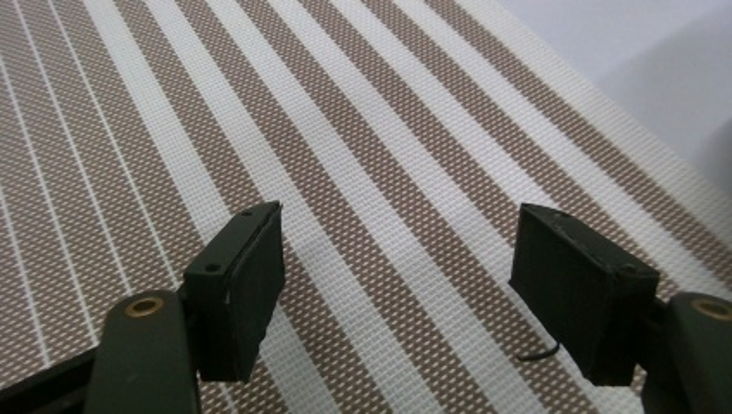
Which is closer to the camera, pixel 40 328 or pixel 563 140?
pixel 40 328

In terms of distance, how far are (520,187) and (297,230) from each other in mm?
74

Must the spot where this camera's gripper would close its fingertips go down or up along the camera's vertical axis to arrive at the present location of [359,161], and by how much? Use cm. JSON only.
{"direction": "up", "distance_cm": 2.3}

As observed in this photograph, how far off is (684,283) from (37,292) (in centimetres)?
19.3

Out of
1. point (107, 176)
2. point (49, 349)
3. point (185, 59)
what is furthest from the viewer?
point (185, 59)

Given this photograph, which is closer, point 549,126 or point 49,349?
point 49,349

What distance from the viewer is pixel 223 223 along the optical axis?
0.391 ft

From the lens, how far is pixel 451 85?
0.14 meters

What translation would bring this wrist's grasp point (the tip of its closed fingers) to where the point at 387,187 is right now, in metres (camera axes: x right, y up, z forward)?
(-0.002, 0.014, 0.011)

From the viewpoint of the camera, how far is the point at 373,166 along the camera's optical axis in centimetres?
12.8

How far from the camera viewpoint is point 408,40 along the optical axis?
15.2cm

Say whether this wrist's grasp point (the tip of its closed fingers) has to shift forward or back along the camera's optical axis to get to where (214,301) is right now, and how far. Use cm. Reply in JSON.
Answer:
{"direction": "back", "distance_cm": 4.8}

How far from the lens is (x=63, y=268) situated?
0.372 ft

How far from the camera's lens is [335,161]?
0.422 feet

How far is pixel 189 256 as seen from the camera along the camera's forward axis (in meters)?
0.12

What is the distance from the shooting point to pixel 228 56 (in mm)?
149

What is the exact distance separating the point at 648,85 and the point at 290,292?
0.15 meters

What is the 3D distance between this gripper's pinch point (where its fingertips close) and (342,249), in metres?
0.02

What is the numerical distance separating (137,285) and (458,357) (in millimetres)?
96

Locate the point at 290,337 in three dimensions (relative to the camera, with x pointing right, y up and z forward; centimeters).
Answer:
(-2.1, -3.6, 10.5)

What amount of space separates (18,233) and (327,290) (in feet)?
0.33

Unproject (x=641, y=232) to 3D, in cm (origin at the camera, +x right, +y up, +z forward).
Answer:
(8.7, -0.8, 11.8)

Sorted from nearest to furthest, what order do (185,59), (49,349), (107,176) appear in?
(49,349) < (107,176) < (185,59)

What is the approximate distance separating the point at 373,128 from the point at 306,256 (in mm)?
52

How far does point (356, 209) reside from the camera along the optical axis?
121 millimetres

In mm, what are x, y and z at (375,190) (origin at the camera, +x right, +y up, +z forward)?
(3, 5, 124)

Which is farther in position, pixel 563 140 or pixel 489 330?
pixel 563 140
